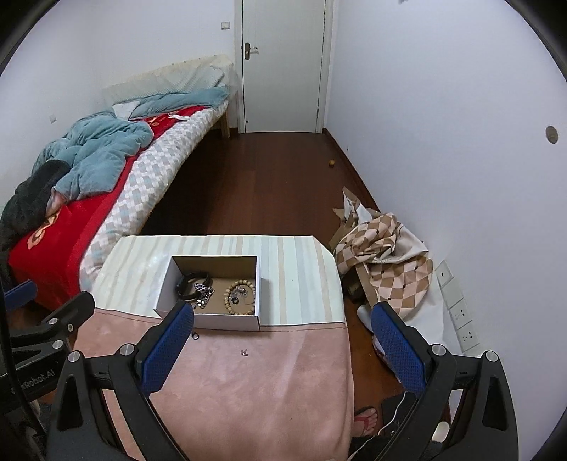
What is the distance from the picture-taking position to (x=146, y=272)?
43.5 cm

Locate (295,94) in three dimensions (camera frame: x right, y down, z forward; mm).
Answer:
(137, -1512, 1884)

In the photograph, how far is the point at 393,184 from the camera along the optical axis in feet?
3.343

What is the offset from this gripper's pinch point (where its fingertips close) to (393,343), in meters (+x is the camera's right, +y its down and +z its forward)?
(0.048, 0.009, -0.050)

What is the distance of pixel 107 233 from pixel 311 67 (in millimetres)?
2221

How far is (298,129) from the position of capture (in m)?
2.207

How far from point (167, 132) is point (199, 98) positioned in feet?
2.202

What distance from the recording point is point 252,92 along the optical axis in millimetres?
1846

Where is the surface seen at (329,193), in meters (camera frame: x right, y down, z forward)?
(0.318, -0.316, 1.423)

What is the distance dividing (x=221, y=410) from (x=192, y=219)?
1.110 metres

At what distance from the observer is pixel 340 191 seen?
1.447m

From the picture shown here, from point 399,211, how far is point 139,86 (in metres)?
2.590

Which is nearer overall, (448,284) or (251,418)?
(251,418)

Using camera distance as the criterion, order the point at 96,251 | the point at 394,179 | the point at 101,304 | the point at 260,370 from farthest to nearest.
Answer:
the point at 394,179, the point at 96,251, the point at 101,304, the point at 260,370

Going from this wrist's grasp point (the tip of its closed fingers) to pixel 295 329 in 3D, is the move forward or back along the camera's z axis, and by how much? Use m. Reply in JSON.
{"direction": "forward", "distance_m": 0.241}

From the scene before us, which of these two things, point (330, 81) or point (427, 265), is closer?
point (427, 265)

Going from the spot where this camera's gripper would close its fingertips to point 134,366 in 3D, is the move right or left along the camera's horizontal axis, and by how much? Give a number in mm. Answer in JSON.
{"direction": "left", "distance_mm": 55}

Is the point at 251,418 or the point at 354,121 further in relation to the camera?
the point at 354,121

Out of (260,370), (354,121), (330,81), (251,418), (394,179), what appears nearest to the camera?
(251,418)

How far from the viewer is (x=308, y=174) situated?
157.8 cm

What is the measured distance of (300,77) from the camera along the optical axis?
1.739 m

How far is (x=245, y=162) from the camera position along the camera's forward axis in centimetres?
168.9

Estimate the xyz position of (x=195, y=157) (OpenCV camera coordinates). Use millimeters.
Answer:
(-783, -750, 1767)

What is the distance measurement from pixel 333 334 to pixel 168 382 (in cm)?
31.2

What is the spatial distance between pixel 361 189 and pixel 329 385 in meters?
1.363

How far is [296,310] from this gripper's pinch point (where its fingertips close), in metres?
0.285

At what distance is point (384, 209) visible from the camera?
114.1 centimetres
